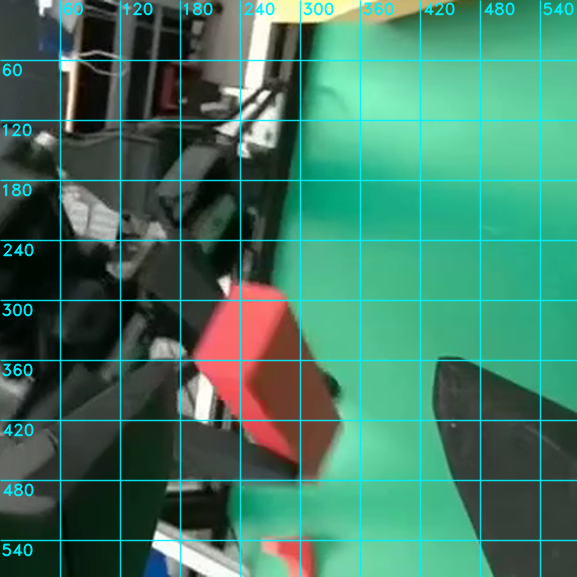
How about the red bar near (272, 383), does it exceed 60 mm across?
No.

